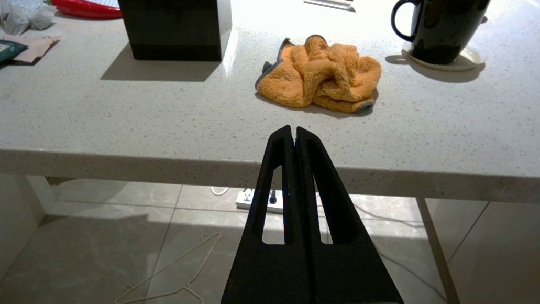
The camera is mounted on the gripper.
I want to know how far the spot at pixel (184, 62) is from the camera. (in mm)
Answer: 507
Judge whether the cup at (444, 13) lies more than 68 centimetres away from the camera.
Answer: No.
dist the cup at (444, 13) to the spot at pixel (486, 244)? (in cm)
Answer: 71.4
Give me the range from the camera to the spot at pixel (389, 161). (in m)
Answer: 0.352
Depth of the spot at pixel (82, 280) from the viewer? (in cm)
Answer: 115.6
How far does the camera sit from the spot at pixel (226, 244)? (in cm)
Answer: 127.2
